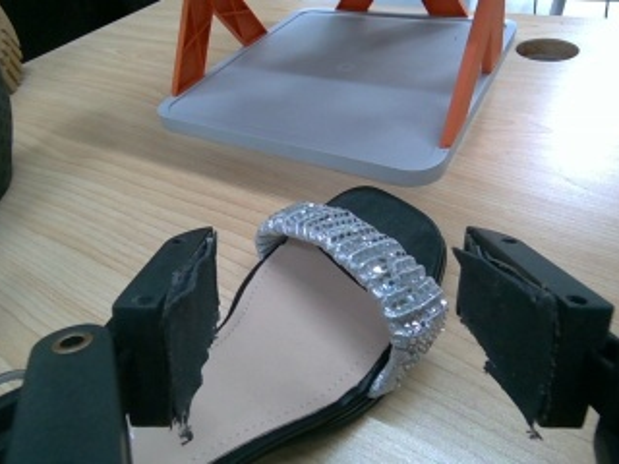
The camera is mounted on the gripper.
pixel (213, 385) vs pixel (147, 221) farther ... Pixel (147, 221)
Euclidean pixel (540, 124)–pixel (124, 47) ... 18.0 inches
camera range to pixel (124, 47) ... 19.6 inches
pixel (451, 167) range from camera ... 10.6 inches
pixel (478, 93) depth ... 12.2 inches
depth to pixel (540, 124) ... 11.4 inches
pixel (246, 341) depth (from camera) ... 7.0 inches
